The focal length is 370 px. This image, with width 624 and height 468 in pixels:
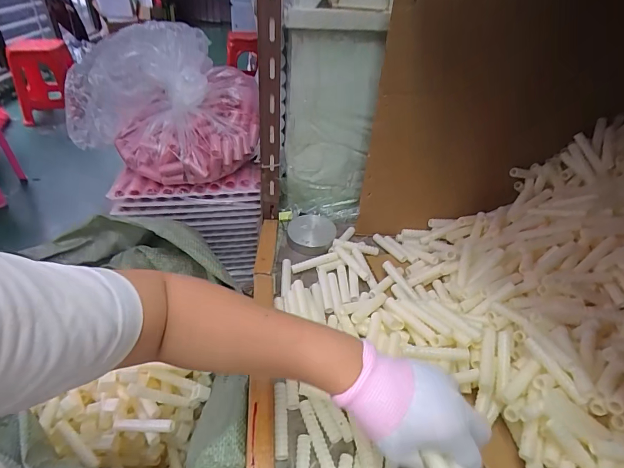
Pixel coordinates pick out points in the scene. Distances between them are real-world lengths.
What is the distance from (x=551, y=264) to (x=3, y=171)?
9.020 ft

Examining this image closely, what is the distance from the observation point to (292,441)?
39.8 centimetres

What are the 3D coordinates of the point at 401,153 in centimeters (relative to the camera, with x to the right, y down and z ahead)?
(14.7, -13.2, 60.4)

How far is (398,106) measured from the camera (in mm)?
552

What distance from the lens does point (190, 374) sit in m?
0.567

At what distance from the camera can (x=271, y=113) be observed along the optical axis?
0.548 meters

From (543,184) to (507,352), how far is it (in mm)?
314

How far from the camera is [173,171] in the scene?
679 mm

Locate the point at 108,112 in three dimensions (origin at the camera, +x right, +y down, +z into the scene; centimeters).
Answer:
(-42.3, -25.2, 76.6)

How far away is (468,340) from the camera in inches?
17.90

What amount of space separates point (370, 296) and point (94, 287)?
376 millimetres

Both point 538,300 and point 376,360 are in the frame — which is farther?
point 538,300

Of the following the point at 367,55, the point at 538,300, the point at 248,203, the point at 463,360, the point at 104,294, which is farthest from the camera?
the point at 248,203

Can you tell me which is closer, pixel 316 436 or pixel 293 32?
pixel 316 436

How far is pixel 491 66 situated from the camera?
0.615m

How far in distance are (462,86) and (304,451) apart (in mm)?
580

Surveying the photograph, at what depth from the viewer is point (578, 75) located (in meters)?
0.733

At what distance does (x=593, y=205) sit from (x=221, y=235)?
0.642 metres

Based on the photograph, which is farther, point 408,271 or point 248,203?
point 248,203

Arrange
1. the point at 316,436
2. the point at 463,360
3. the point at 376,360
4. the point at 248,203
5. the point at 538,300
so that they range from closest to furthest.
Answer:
1. the point at 376,360
2. the point at 316,436
3. the point at 463,360
4. the point at 538,300
5. the point at 248,203

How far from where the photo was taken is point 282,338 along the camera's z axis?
31.3 cm

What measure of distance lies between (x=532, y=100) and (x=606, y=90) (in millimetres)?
187

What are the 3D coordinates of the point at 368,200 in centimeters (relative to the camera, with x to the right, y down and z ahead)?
(10.0, -6.0, 65.9)
